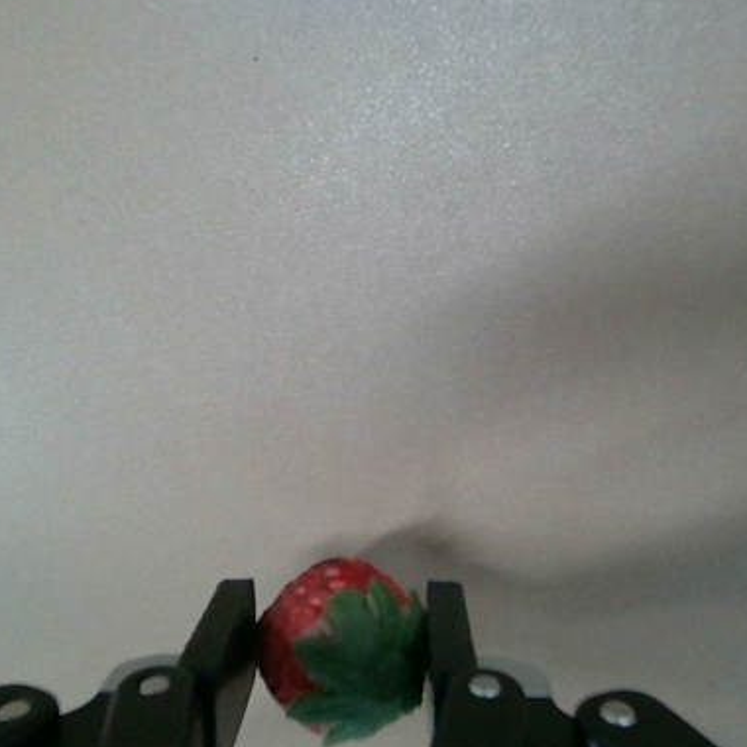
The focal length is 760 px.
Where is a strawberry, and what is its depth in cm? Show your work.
Position in the image: (343, 639)
Edges: (271, 692), (419, 603)
Apparent size = √((419 - 271)² + (692 - 603)²) = 173 px
Actual size ≈ 3.2 cm
Depth = focal length · actual size / apparent size = 760 · 3.2 / 173 = 14.1 cm
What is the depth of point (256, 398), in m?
0.175
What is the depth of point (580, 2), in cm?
13.8
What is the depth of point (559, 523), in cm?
15.9
